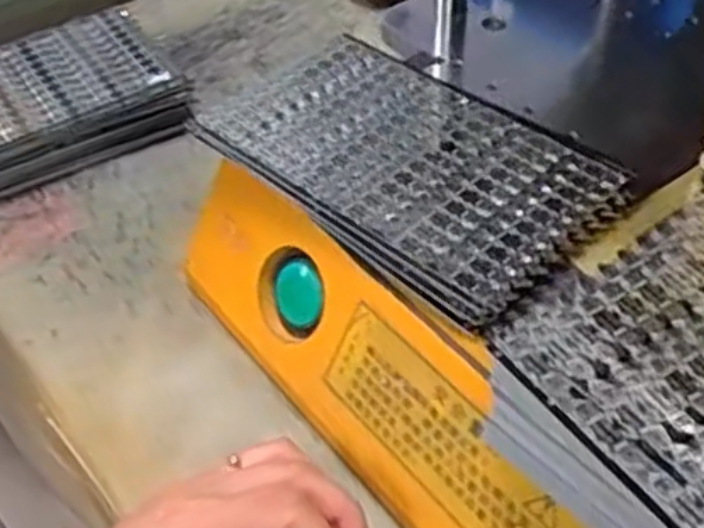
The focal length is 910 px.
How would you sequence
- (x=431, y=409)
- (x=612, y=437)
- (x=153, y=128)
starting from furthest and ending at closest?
(x=153, y=128), (x=431, y=409), (x=612, y=437)

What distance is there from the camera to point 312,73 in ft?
1.688

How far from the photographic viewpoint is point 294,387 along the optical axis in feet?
1.555

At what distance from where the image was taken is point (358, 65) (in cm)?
52.2

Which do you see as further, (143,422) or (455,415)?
(143,422)

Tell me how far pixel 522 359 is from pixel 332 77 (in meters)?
0.258

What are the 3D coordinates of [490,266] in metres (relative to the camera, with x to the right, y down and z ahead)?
(0.062, 0.001, 0.408)

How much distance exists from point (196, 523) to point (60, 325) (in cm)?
19.5

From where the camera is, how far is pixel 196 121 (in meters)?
0.489

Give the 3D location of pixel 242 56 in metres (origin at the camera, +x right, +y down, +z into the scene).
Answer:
(-0.086, -0.163, 0.712)

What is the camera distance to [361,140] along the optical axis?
47.4cm

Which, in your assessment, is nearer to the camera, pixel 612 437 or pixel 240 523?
pixel 612 437

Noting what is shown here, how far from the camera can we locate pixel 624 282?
1.098ft

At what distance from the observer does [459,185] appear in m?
0.449

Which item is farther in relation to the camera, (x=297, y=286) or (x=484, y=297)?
(x=297, y=286)

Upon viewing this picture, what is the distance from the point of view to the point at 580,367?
0.307 meters

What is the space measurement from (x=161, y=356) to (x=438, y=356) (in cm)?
17.2

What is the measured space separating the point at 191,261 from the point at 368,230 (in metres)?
0.139

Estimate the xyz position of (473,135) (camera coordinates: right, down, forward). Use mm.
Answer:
(63, -67, 473)

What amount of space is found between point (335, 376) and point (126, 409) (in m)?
0.117

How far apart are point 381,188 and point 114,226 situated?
21.3 centimetres

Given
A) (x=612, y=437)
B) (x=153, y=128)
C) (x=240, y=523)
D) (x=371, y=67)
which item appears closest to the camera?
(x=612, y=437)

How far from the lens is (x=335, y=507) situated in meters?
0.391
